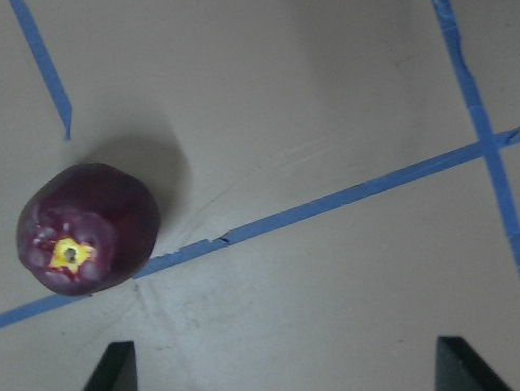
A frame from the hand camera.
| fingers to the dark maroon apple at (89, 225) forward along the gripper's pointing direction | 10 cm |
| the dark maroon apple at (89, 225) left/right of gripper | left |
